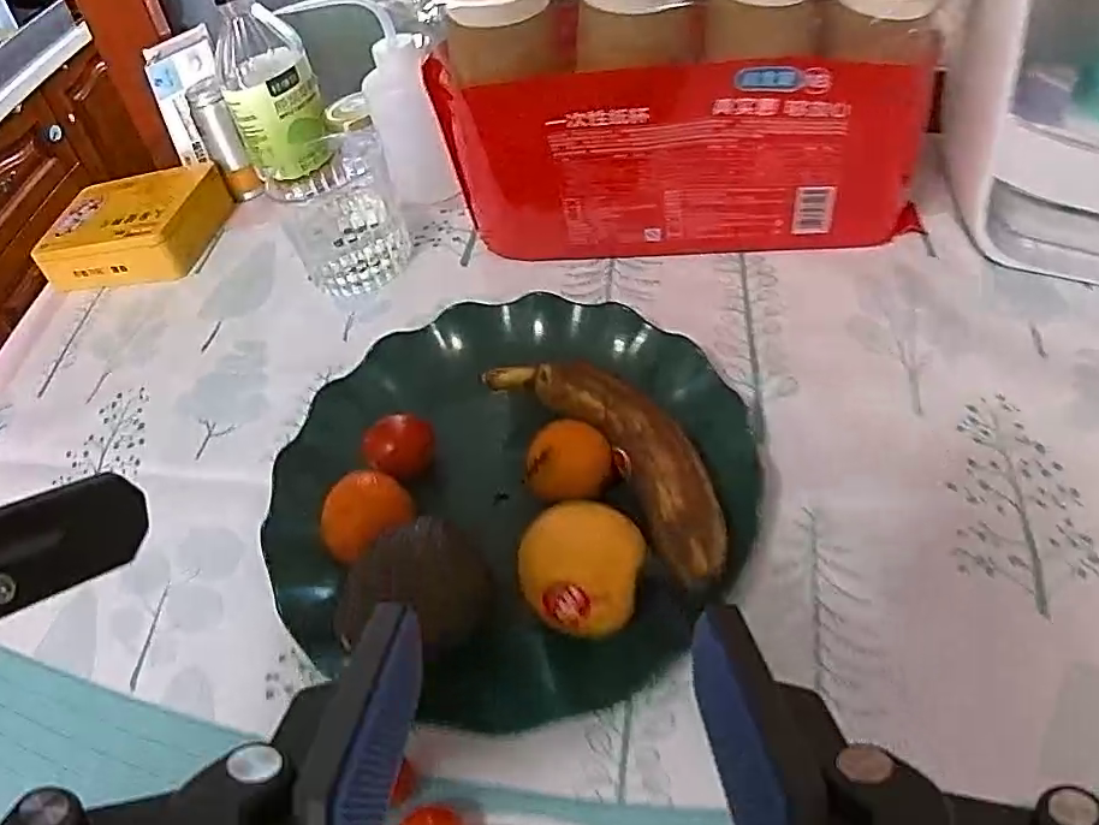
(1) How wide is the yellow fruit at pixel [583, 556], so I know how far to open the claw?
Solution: 0.049 metres.
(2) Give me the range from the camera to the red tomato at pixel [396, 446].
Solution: 0.364 metres.
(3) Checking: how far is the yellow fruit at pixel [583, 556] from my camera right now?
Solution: 0.287 metres.
